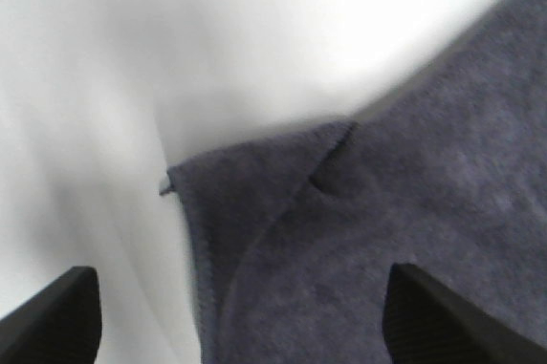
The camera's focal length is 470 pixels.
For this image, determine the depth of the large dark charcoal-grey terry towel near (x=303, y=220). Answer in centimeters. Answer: Roughly 20.6 cm from the viewpoint.
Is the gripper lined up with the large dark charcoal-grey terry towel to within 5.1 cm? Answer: Yes
